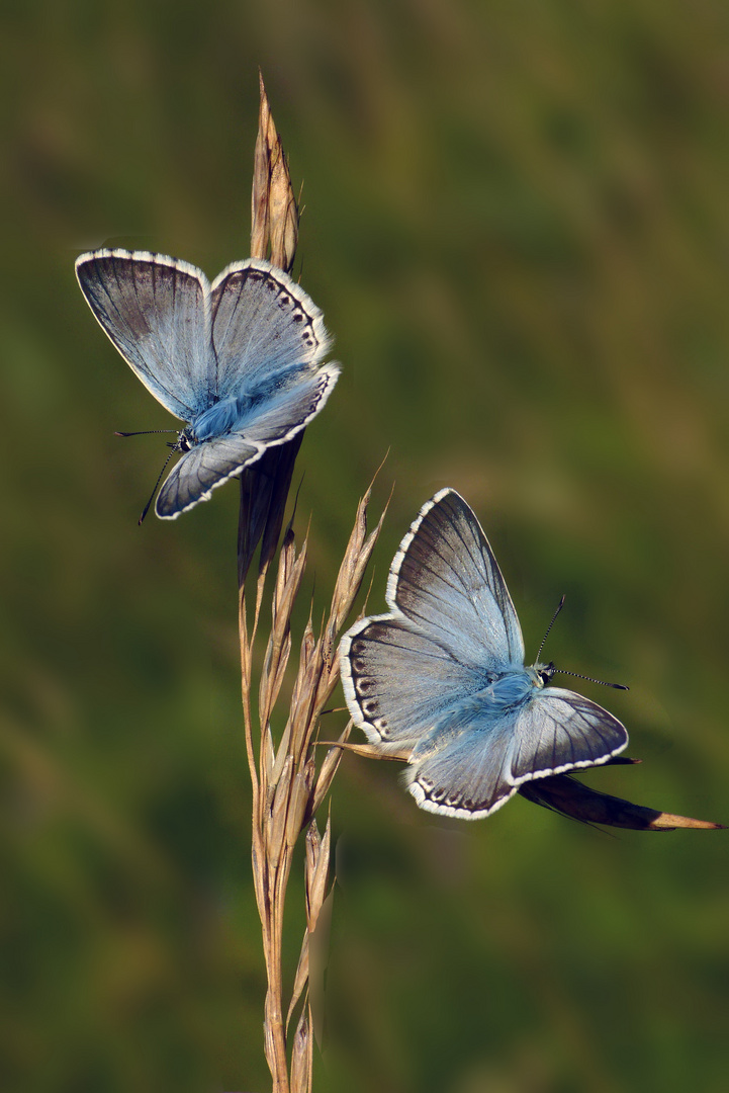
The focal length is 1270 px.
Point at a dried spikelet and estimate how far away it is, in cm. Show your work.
Pixel: (282, 253)
Opposite edges: (260, 78), (260, 572)
Size in the image = 572 - 78 = 494 px
True size: about 4.1 cm
Distance = focal length * true size / size in the image = 1270 * 4.1 / 494 = 10.5 cm
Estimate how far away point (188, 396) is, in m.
0.118
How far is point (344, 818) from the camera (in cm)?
13.3
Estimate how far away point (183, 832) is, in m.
0.134
